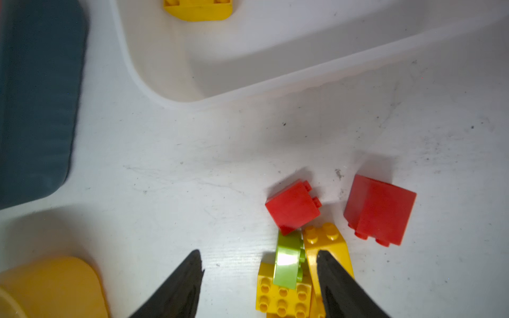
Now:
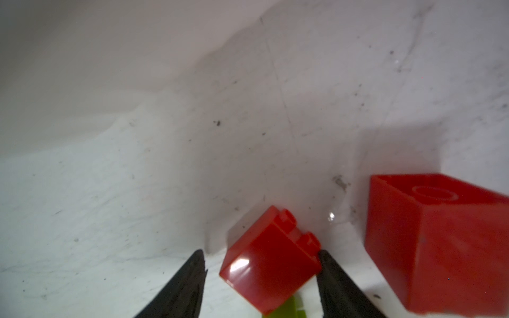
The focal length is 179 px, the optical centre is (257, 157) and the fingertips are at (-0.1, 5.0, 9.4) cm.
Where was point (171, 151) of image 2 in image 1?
[255, 130]
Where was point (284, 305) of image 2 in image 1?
[295, 230]
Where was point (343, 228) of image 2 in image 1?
[334, 200]
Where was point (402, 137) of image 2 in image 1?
[375, 159]
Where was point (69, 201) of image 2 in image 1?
[188, 140]
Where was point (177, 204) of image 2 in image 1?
[248, 160]
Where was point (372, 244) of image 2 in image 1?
[347, 210]
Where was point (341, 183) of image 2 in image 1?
[339, 174]
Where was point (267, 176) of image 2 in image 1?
[301, 159]
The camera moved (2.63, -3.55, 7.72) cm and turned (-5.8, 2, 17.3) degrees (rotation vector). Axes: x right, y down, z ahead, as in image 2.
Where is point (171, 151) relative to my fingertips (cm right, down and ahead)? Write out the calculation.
Match in image 1: (255, 130)
Lens distortion: small
Corrected for the turn = (255, 130) rotated by (5.8, -2, -17.3) degrees = (238, 114)
Shift in x = 238 - 171 = 67 px
Pixels from centre = 238 - 257 = -19 px
Depth = (focal length · move right - pixels from centre · move ahead) / shift = (179 · 2.63 - (-19) · 7.72) / 67 = (470.77 - (-146.68)) / 67 = 617.45 / 67 = 9.2 cm
Right of the camera = (x - centre x) · depth / focal length = (171 - 257) · 9.2 / 179 = -4.4 cm
Down from the camera = (y - centre y) · depth / focal length = (151 - 157) · 9.2 / 179 = -0.3 cm
Offset = (right, down, depth) - fingertips = (-4.4, -0.3, 9.2) - (-0.1, 5.0, 9.4) = (-4.3, -5.3, -0.2) cm
Is that point where the fingertips would close? no
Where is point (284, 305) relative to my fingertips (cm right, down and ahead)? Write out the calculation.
Match in image 1: (295, 230)
Lens distortion: small
Corrected for the turn = (295, 230) rotated by (5.8, -2, -17.3) degrees = (304, 196)
Shift in y = 196 - 305 = -109 px
Pixels from centre = 196 - 157 = 39 px
Depth = (focal length · move down - pixels from centre · move ahead) / shift = (179 · (-3.55) - 39 · 7.72) / (-109) = (-635.45 - 301.08) / (-109) = -936.53 / (-109) = 8.6 cm
Right of the camera ≈ 1.3 cm
Down from the camera ≈ 6.7 cm
Offset = (right, down, depth) - fingertips = (1.3, 6.7, 8.6) - (-0.1, 5.0, 9.4) = (1.4, 1.7, -0.8) cm
Is that point where the fingertips would close? maybe
